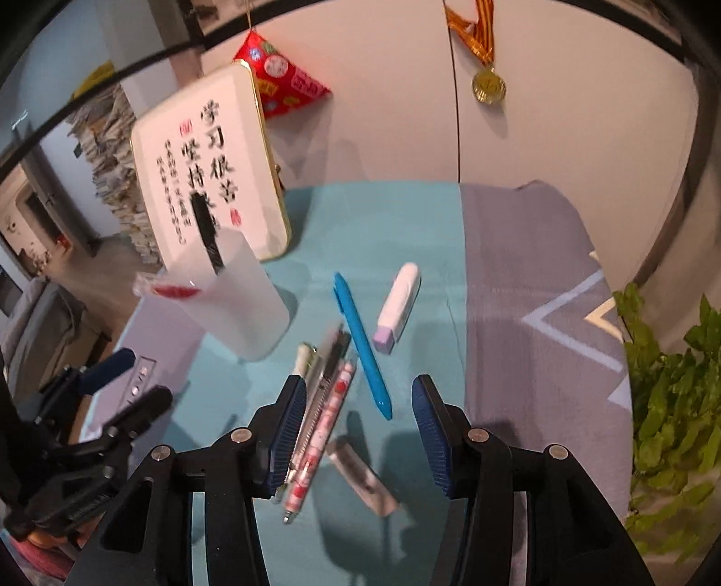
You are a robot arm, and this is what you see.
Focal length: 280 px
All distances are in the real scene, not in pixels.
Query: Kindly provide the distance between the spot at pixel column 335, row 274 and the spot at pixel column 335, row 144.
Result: 399 mm
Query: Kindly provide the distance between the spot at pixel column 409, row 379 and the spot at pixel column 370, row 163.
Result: 491 mm
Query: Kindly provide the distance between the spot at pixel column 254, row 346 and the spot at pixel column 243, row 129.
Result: 222 mm
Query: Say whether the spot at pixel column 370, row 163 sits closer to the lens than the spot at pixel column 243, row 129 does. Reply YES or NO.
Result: NO
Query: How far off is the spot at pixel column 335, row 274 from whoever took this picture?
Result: 267 mm
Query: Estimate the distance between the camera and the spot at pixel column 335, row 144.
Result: 533 mm
